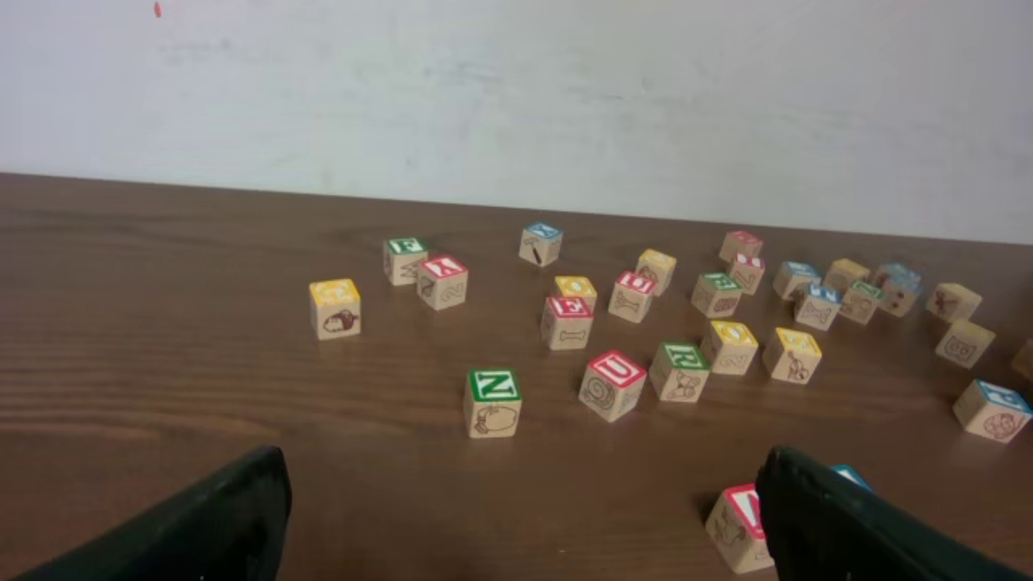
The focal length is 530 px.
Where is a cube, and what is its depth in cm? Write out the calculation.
Location: (991, 410)
Opposite edges: (984, 437), (1000, 388)
Size in pixels = √((1000 - 984)² + (437 - 388)²) = 52 px
Actual size ≈ 3.8 cm
Depth = focal length · actual size / size in pixels = 530 · 3.8 / 52 = 38.7 cm
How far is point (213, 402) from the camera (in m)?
0.308
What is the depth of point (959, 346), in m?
0.470
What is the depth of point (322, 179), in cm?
57.6
